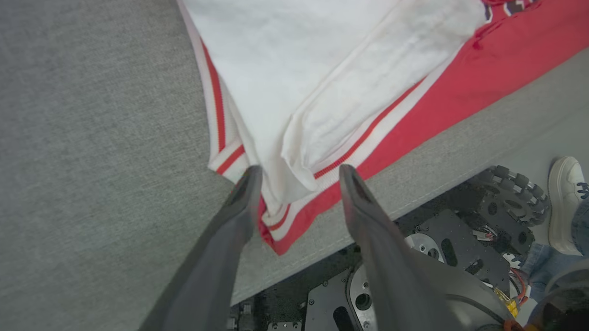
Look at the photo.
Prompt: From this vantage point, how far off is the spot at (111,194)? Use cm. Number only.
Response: 10.5

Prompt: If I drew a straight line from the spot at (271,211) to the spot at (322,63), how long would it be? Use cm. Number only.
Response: 7.5

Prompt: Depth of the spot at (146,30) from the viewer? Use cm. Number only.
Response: 9.9

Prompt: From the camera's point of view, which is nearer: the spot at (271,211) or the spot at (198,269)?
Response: spot at (198,269)

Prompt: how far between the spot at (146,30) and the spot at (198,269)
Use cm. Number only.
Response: 10.4

